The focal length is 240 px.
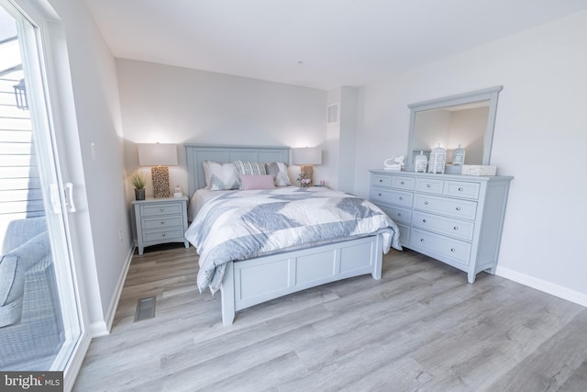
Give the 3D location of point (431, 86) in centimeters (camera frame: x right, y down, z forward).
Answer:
(185, -147, 325)

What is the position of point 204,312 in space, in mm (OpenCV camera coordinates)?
(-736, 969, 2010)

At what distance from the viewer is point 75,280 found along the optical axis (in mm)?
1540

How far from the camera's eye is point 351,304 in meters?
2.15

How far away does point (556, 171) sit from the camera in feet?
7.48

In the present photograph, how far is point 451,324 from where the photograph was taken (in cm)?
190

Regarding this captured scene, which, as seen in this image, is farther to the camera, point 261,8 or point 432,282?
point 432,282

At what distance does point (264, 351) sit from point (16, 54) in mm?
2152

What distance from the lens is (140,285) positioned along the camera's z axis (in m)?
2.38

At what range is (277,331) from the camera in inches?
70.8

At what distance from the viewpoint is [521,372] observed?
1.48 metres

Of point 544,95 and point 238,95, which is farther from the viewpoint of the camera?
point 238,95

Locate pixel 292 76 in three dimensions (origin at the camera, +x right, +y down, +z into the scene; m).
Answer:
(-0.02, -1.92, 3.89)

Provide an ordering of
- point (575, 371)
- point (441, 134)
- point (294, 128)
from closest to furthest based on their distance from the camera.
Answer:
point (575, 371) < point (441, 134) < point (294, 128)

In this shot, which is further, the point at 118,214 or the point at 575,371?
the point at 118,214

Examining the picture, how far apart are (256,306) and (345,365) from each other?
895mm

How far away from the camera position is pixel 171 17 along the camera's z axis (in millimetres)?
2238

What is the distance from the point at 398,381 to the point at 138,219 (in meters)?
3.16

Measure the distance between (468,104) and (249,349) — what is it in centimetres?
341

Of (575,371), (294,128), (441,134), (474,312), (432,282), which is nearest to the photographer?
(575,371)

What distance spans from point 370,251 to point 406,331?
0.83 meters

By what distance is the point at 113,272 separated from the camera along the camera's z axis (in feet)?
6.91

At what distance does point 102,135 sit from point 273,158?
2530 mm
